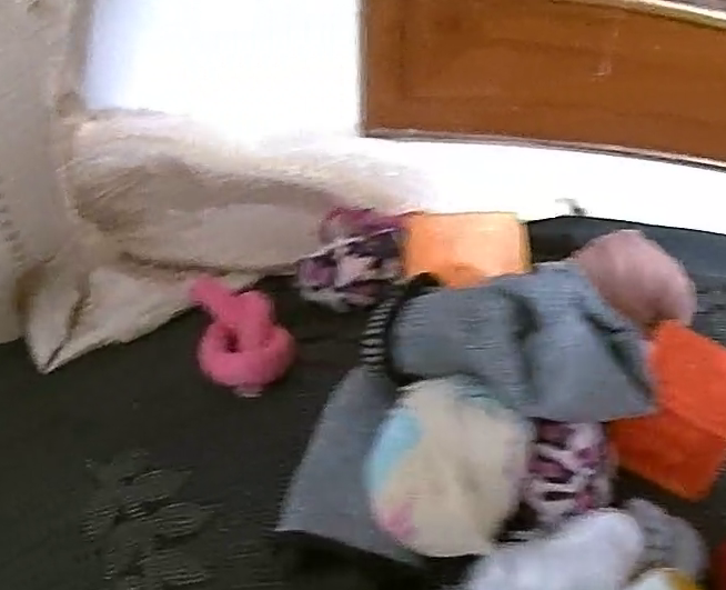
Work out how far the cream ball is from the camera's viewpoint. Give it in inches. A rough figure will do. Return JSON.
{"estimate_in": 9}
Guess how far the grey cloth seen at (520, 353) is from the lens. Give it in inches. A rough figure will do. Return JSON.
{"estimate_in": 9}
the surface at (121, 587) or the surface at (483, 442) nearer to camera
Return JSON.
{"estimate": "surface at (483, 442)"}
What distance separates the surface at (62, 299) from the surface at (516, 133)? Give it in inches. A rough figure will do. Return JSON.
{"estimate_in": 11}
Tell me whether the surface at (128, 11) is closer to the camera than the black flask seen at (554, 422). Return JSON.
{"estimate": null}
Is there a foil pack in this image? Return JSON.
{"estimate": false}
